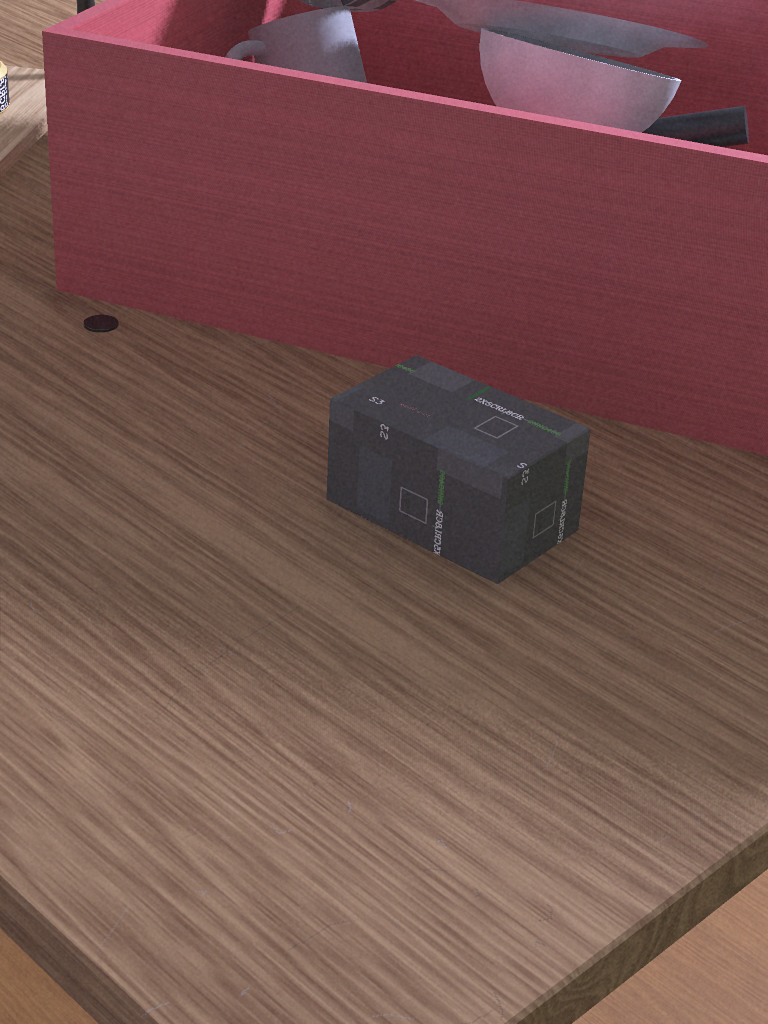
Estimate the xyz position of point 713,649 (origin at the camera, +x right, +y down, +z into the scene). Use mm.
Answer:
(157, 66, 845)

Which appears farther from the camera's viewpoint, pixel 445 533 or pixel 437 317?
pixel 437 317

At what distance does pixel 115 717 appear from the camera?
780 mm

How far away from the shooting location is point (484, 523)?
87.2 centimetres

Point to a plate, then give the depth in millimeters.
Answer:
(563,27), 1128 millimeters

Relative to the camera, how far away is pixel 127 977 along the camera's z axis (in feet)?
2.141

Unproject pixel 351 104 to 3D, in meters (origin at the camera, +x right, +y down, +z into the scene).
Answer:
(-0.018, -0.231, 1.002)

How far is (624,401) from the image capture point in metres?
1.025

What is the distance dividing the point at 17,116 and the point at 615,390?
60.3cm

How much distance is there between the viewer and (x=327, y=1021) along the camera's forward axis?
639 mm

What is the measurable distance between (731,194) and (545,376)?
0.160 meters

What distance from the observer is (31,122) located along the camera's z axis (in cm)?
137.4

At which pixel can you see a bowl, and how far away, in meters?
(571, 83), 1.095 meters

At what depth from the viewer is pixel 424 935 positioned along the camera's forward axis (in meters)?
0.677

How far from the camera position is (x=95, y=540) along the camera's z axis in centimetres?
90.0

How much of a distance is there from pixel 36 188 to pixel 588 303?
48.4 centimetres

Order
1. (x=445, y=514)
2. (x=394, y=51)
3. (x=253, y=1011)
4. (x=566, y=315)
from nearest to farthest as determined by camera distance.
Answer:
(x=253, y=1011)
(x=445, y=514)
(x=566, y=315)
(x=394, y=51)

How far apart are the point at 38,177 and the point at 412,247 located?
40.2 centimetres
